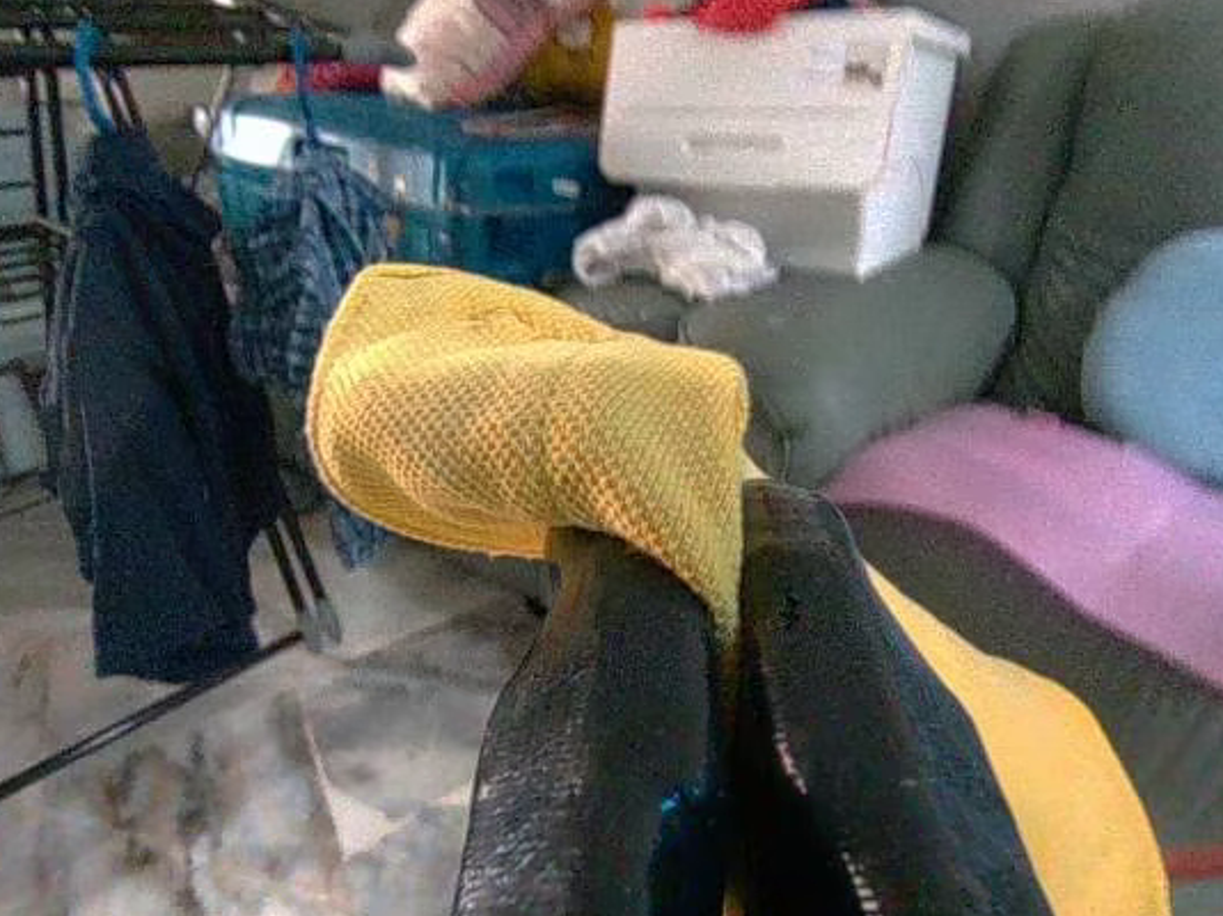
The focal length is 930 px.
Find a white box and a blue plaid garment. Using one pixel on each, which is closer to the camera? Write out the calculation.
White box: pixel (800, 129), depth: about 102.0 cm
Blue plaid garment: pixel (317, 232), depth: about 77.6 cm
Comparison: 77.6 < 102.0
Answer: blue plaid garment
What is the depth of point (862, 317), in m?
1.017
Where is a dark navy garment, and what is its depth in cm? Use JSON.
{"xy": [150, 479], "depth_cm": 75.2}
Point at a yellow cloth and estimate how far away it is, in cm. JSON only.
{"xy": [479, 415], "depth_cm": 8.3}
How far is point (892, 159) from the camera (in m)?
1.025
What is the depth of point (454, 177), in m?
1.170
